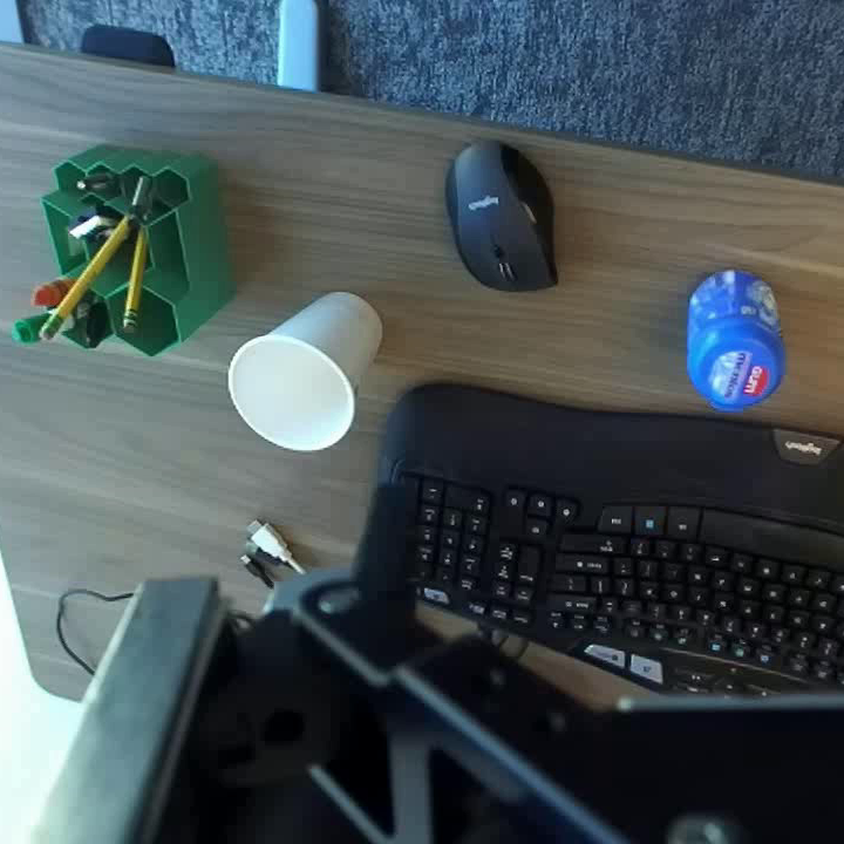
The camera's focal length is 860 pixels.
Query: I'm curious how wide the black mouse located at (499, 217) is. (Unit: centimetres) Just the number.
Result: 6.9
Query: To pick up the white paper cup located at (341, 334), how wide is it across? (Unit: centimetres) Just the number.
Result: 11.2
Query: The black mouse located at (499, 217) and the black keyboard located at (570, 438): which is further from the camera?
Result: black keyboard
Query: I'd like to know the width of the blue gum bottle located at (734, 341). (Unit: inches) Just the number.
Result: 2.2
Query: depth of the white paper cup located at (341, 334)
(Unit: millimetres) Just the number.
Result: 580
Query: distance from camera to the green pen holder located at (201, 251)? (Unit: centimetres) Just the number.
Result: 61.0
